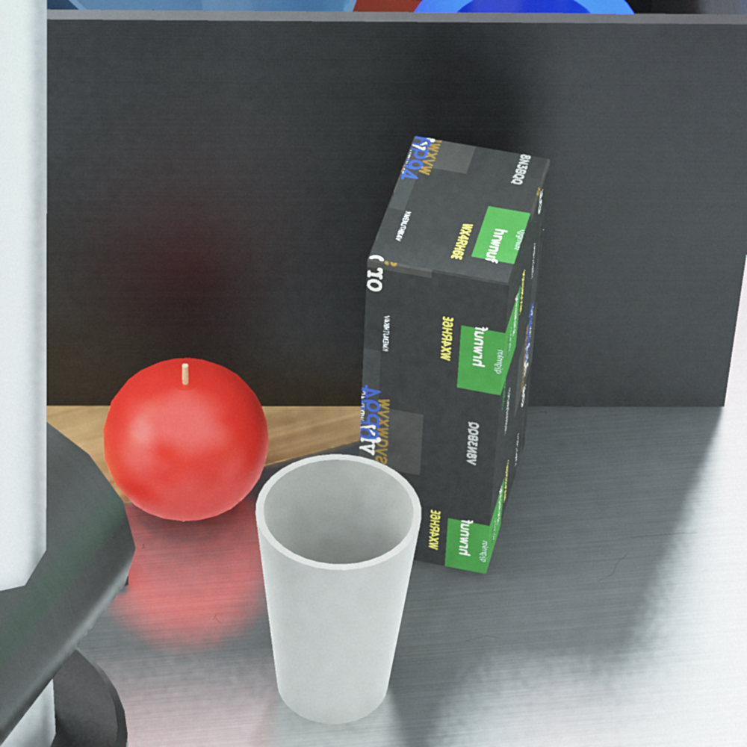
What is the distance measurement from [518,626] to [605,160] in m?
0.209

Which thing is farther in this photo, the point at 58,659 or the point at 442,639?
the point at 442,639

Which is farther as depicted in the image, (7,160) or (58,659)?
(58,659)

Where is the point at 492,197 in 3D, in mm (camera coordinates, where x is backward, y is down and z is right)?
(-1302, -74, 50)

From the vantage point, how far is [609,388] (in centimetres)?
145.0

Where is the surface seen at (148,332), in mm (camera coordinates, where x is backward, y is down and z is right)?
(-1418, -19, -104)

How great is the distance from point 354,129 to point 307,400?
160 mm

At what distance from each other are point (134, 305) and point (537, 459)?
0.200m

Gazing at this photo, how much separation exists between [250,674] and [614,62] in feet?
1.003

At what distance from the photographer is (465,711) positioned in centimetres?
131.1

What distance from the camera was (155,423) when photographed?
1.347 metres

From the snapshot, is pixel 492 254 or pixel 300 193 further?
pixel 300 193

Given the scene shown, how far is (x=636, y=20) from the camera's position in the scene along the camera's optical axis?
131.3cm

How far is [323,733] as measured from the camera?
1299mm

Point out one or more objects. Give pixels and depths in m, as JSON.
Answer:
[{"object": "box", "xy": [454, 338], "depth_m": 1.286}]

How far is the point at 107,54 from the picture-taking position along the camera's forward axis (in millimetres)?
1313

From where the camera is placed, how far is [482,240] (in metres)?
1.280

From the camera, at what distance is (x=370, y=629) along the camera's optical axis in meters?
1.262
